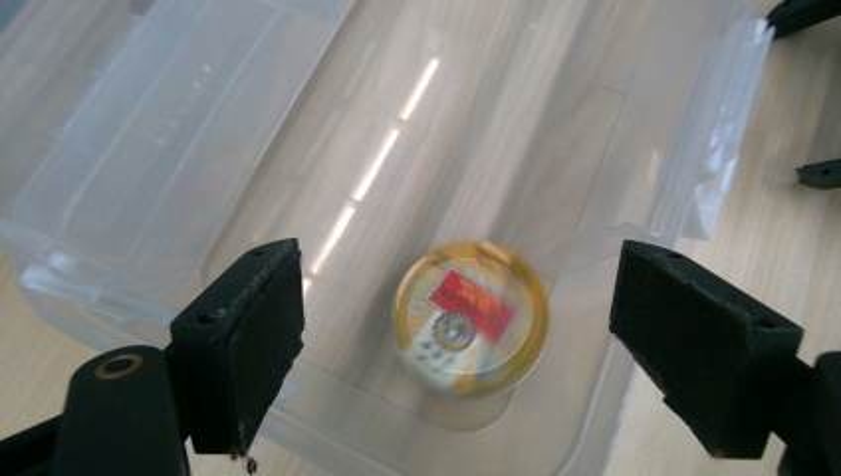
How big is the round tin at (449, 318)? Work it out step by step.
Actual size ≈ 7.1 cm
Endpoints: (393, 318), (546, 318)
Size in pixels = 546 - 393 = 153 px
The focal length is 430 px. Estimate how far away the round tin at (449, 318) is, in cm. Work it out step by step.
Distance from the camera = focal length · actual size / size in pixels = 430 · 7.1 / 153 = 20.0 cm
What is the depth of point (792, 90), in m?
0.256
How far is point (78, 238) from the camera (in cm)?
23.8
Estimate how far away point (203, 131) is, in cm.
25.4
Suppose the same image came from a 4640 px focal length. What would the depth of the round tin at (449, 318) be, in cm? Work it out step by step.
Distance from the camera = focal length · actual size / size in pixels = 4640 · 7.1 / 153 = 215.3 cm
